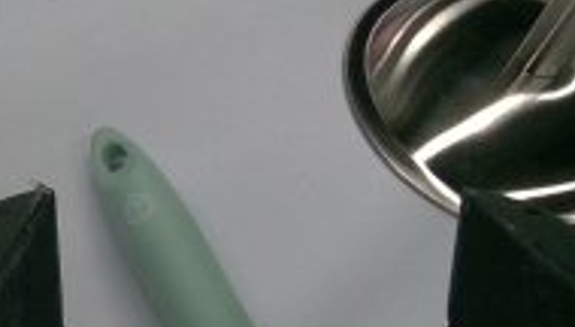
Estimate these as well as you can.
**Which one is closer up, the surface at 252,89 or the handle at 198,301?**
handle at 198,301

**Say which is nearer to the lens: the surface at 434,98 or the surface at 261,207.**
surface at 261,207

**how far is the handle at 198,301 from the surface at 252,89 in real life
Use millimeters.**
109

**What distance is there between the surface at 400,264 and the surface at 152,270, in millimeters?**
90

**Estimate how far from the lens the surface at 186,43 is. Use millimeters.**
280

**Give me the depth of the surface at 152,270. Use millimeters.**
197

**For the log: distance between the surface at 434,98 and the surface at 261,207, in millimeters?**
90

**Could you tell me how far apart the surface at 558,186 and the surface at 186,43 really are, in millimeters?**
158

